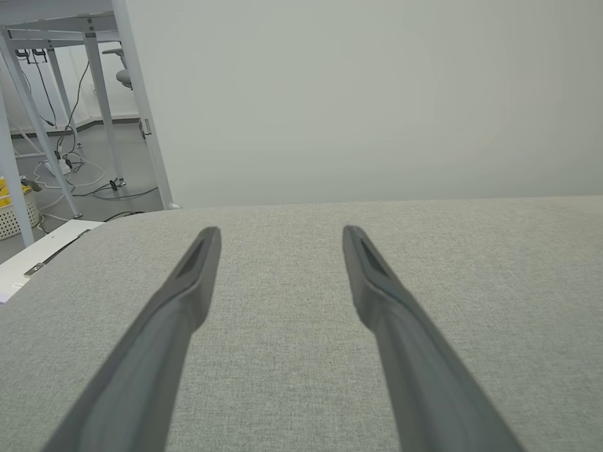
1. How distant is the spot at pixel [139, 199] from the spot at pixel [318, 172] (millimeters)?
1071 mm
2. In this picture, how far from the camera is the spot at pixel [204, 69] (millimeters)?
587 mm
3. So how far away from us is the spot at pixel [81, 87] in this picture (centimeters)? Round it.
244 cm
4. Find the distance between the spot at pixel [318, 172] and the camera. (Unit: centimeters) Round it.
70 cm
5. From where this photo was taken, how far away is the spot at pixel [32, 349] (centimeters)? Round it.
25 cm
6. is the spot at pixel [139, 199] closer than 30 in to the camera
no
